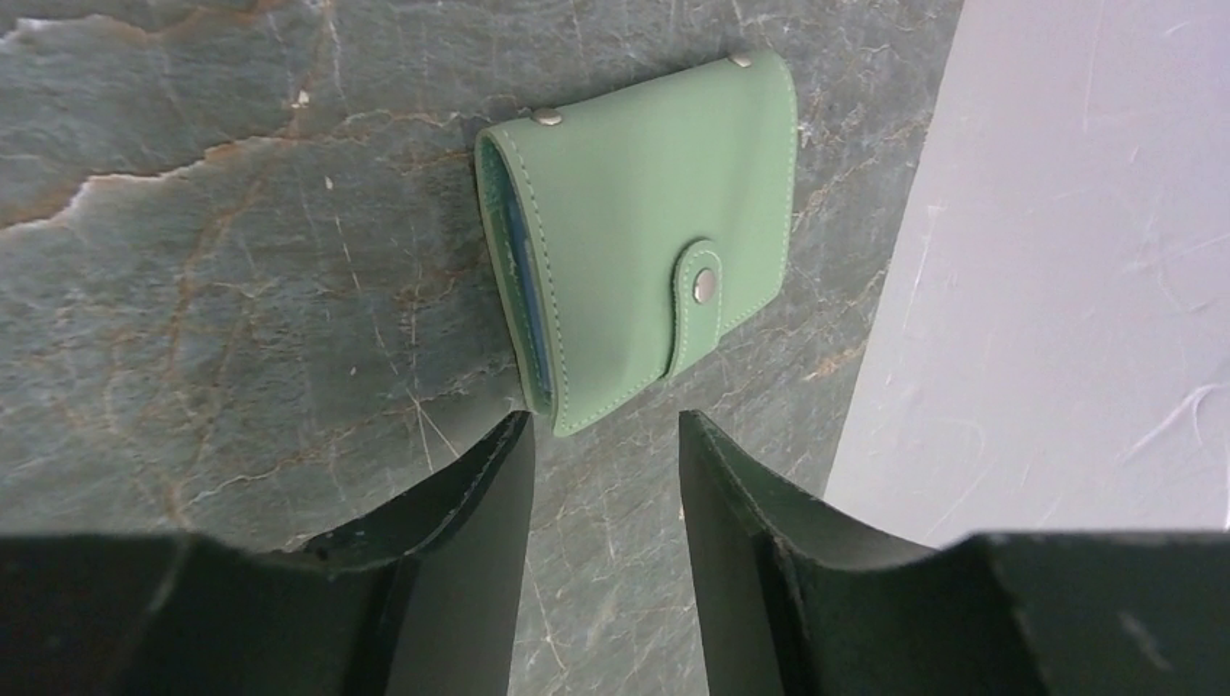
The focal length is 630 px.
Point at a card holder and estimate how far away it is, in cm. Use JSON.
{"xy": [638, 180], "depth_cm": 15.1}
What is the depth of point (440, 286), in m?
0.137
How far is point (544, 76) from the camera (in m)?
0.140
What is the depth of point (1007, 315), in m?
0.318
